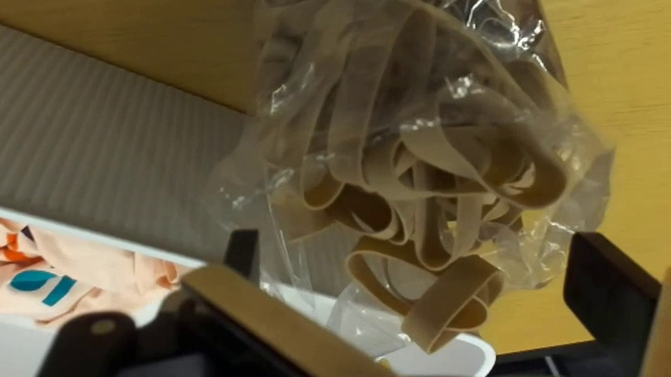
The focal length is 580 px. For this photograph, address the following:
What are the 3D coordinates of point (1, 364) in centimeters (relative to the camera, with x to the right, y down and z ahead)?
(-27.0, 14.3, 45.7)

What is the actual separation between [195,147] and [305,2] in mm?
127

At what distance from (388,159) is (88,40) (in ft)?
0.838

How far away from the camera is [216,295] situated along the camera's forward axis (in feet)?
0.355

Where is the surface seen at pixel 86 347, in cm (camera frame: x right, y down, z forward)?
(-4.2, 2.7, 9.7)

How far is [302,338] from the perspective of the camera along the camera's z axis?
0.315 feet

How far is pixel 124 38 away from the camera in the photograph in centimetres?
34.6

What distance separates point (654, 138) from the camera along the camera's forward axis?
45.3cm

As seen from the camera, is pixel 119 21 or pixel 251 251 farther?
pixel 119 21

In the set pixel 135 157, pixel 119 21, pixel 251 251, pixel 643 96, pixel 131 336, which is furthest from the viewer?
pixel 643 96

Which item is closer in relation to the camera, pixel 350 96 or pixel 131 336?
pixel 131 336

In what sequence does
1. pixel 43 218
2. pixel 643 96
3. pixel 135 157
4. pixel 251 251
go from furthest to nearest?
pixel 643 96
pixel 135 157
pixel 43 218
pixel 251 251

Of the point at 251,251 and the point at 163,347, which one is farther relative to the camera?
the point at 251,251

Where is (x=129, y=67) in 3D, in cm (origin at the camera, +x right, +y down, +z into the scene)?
(-13.1, -7.7, 35.9)

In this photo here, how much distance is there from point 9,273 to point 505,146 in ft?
1.173

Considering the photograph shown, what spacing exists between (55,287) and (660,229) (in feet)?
1.631

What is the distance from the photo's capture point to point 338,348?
0.094m

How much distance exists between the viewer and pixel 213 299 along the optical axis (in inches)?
4.21

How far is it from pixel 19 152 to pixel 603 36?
35.9cm

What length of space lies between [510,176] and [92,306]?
0.367 m

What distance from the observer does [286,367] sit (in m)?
0.088

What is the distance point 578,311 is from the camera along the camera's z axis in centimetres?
16.0

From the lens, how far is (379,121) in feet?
0.560
